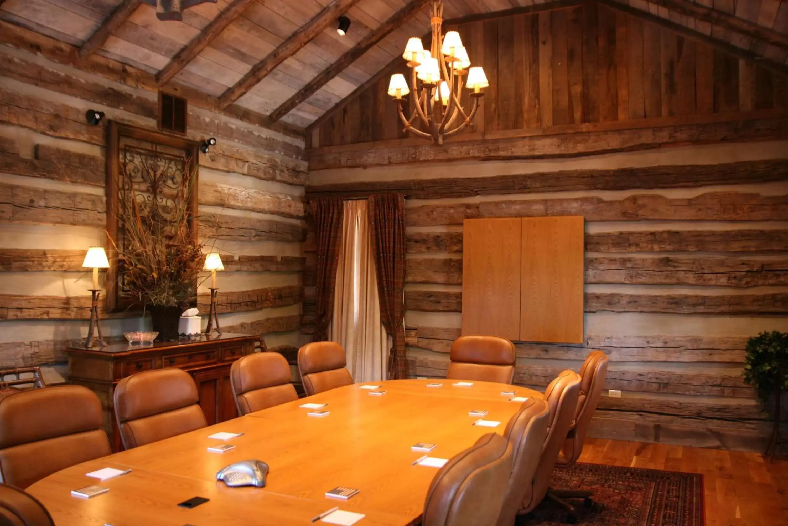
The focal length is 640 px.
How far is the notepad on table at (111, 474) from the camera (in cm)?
220.7
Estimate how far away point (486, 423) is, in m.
3.09
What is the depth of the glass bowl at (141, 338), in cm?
477.3
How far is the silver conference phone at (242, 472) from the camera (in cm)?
215.0
